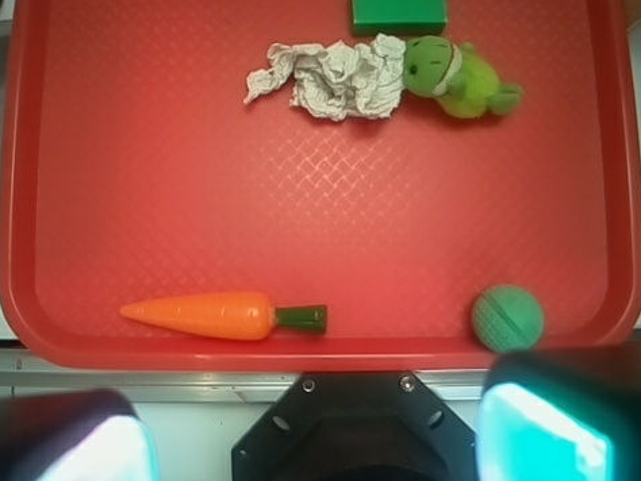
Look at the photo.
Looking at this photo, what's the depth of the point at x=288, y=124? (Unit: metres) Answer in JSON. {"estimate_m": 0.287}
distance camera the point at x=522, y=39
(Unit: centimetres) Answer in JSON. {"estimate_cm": 29.5}
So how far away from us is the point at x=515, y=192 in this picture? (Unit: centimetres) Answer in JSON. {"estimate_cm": 28.4}
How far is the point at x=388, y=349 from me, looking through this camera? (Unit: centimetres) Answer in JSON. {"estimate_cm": 26.7}
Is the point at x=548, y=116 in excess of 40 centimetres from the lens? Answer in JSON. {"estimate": false}
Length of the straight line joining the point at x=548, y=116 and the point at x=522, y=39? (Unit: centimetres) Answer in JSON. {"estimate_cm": 5.5}
